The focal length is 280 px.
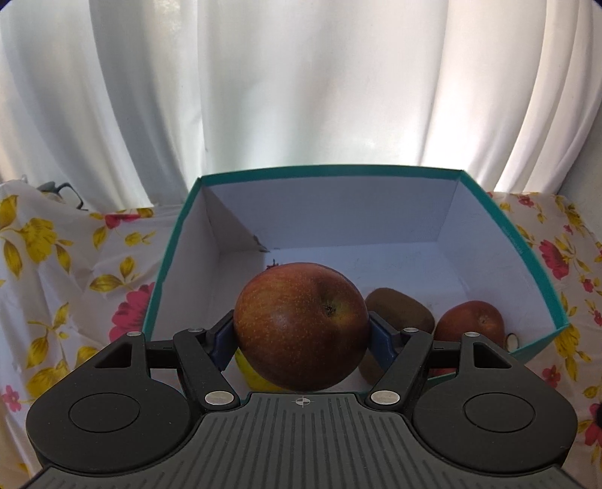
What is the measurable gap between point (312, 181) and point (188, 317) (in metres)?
0.17

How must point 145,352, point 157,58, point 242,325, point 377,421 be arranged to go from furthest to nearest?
point 157,58 → point 242,325 → point 145,352 → point 377,421

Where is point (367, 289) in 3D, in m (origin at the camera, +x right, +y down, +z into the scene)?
(0.070, 0.044, 0.291)

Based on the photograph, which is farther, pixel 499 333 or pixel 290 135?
pixel 290 135

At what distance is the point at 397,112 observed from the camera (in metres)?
0.33

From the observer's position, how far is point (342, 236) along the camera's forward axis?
1.067 feet

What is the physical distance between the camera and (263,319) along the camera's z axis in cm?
10.3

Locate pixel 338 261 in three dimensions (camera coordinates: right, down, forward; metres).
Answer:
(0.043, 0.016, 0.319)

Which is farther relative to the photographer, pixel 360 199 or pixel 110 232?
pixel 110 232

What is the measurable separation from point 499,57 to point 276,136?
0.34 meters

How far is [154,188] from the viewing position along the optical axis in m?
0.37

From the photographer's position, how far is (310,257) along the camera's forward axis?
12.77 inches

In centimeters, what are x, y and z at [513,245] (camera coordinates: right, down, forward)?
(18.8, -0.3, 19.8)

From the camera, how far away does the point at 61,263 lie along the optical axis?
247mm

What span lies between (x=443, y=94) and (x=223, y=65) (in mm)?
285

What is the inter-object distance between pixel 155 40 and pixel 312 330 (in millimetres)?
332

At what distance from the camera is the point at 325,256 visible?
0.33m

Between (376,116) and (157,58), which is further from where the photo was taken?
(376,116)

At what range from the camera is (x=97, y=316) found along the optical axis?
0.25 metres

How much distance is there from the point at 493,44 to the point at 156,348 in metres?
0.46

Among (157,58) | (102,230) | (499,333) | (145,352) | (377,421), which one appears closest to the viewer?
(377,421)

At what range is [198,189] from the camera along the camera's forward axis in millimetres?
254
